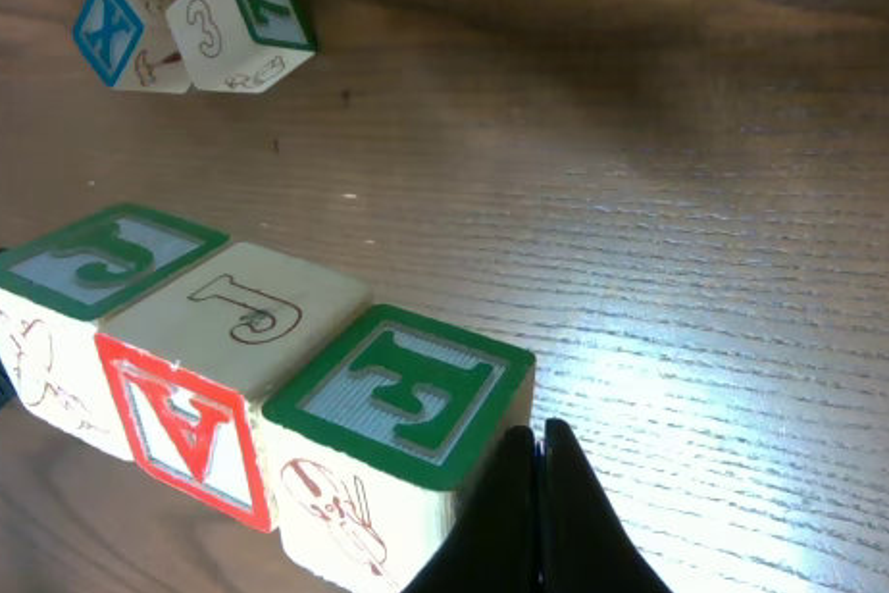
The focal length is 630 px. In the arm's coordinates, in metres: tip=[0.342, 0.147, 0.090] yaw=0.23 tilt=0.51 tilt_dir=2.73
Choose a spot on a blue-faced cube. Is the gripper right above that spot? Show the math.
Blue-faced cube: pixel (122, 33)
Where the gripper would land: (656, 323)
Error right in the image ≈ -0.179 m
Error up in the image ≈ 0.091 m
Image right, in the arm's axes = (cos(yaw), sin(yaw)) = (cos(0.23), sin(0.23)) = (0.974, 0.228)
Image up, in the arm's axes = (-sin(yaw), cos(yaw)) = (-0.228, 0.974)
Move = error right × image right + error up × image up = -0.179 × (0.974, 0.228) + 0.091 × (-0.228, 0.974) = (-0.195, 0.048) m
New position = tip + move = (0.342, 0.147) + (-0.195, 0.048) = (0.147, 0.195) m
Length of the move = √((-0.195)² + 0.048²) = 0.201 m
Lined up (within 0.02 m)? 0.201 ≥ 0.02, so no
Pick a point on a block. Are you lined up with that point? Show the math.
Block: pixel (395, 411)
Where the gripper would land: (656, 323)
Error right in the image ≈ -0.013 m
Error up in the image ≈ 0.013 m (as if seen from straight overhead; perspective puts the point's pixel below the landing spot)
Image right, in the arm's axes = (cos(yaw), sin(yaw)) = (cos(0.23), sin(0.23)) = (0.974, 0.228)
Image up, in the arm's axes = (-sin(yaw), cos(yaw)) = (-0.228, 0.974)
Move = error right × image right + error up × image up = -0.013 × (0.974, 0.228) + 0.013 × (-0.228, 0.974) = (-0.016, 0.010) m
New position = tip + move = (0.342, 0.147) + (-0.016, 0.010) = (0.326, 0.157) m
Length of the move = √((-0.016)² + 0.010²) = 0.019 m
Lined up (within 0.02 m)? 0.019 < 0.02, so yes
